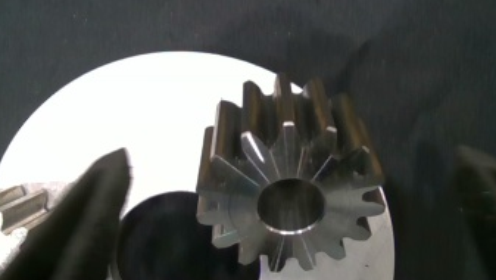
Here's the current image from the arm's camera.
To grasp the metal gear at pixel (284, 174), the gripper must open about 4.3 cm.
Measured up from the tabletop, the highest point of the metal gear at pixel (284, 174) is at 5.0 cm.
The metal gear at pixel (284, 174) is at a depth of 10.9 cm.
